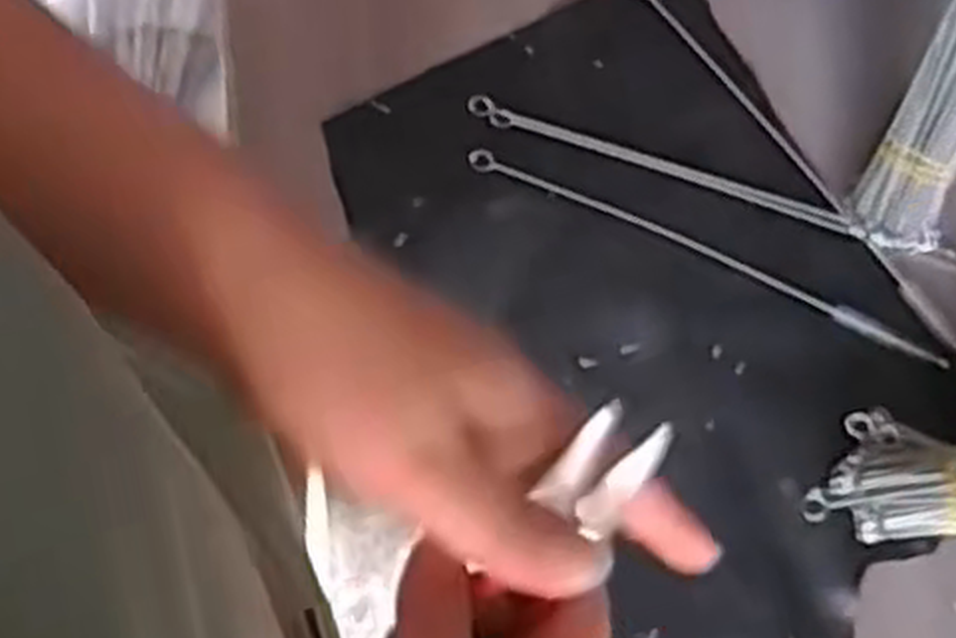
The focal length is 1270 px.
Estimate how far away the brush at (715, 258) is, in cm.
59.4
